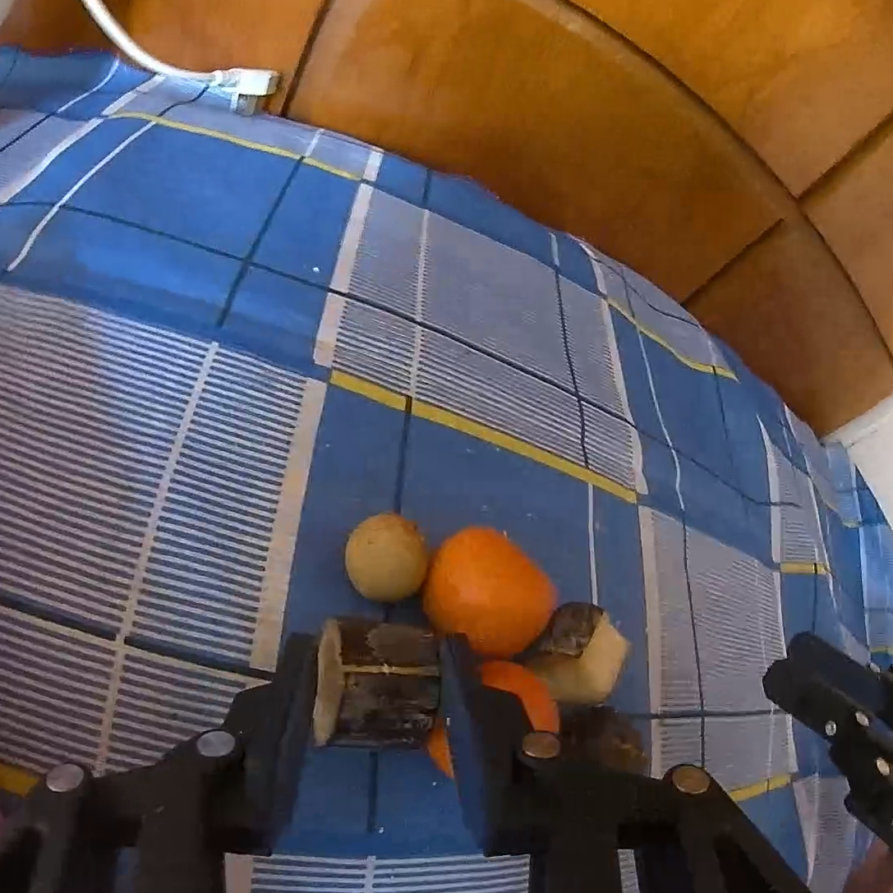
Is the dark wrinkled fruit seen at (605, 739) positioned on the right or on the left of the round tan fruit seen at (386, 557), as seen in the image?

right

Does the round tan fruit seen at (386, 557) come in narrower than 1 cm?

no

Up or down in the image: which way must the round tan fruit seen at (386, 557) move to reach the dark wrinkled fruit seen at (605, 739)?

down

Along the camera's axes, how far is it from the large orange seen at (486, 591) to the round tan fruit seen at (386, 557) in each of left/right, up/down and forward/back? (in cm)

2.9 cm left, 1.0 cm up, 0.4 cm forward

